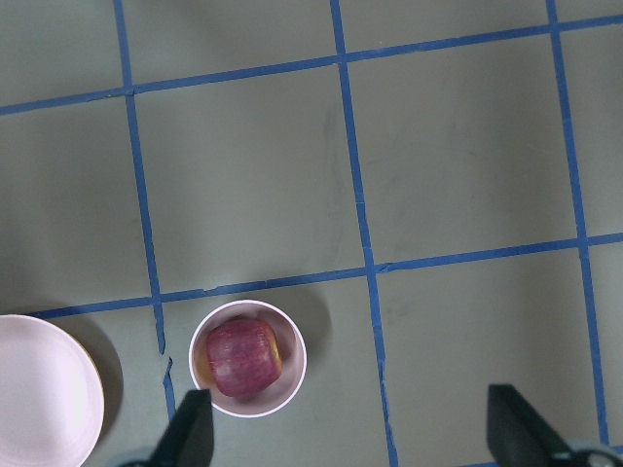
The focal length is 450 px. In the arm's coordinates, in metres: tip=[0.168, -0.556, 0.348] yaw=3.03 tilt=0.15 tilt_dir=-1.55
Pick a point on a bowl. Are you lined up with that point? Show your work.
Bowl: at (279, 393)
Going straight down, the gripper lands at: (334, 299)
Gap right in the picture ≈ -0.060 m
Gap up in the picture ≈ -0.099 m
Picture right, in the arm's axes = (cos(yaw), sin(yaw)) = (cos(3.03), sin(3.03)) = (-0.994, 0.111)
Picture up, in the arm's axes = (-sin(yaw), cos(yaw)) = (-0.111, -0.994)
Move = gap right · picture right + gap up · picture up = -0.060 · (-0.994, 0.111) + (-0.099) · (-0.111, -0.994) = (0.071, 0.092) m
Target = tip + move = (0.168, -0.556) + (0.071, 0.092) = (0.239, -0.464) m
Length of the move = √(0.071² + 0.092²) = 0.116 m
Lined up (within 0.02 m)? 0.116 ≥ 0.02, so no
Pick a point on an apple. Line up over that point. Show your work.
Apple: at (243, 350)
Going straight down, the gripper lands at: (334, 299)
Gap right in the picture ≈ -0.096 m
Gap up in the picture ≈ -0.049 m
Picture right, in the arm's axes = (cos(yaw), sin(yaw)) = (cos(3.03), sin(3.03)) = (-0.994, 0.111)
Picture up, in the arm's axes = (-sin(yaw), cos(yaw)) = (-0.111, -0.994)
Move = gap right · picture right + gap up · picture up = -0.096 · (-0.994, 0.111) + (-0.049) · (-0.111, -0.994) = (0.101, 0.038) m
Target = tip + move = (0.168, -0.556) + (0.101, 0.038) = (0.269, -0.518) m
Length of the move = √(0.101² + 0.038²) = 0.108 m
Lined up to begin with (within 0.02 m)? 0.108 ≥ 0.02, so no
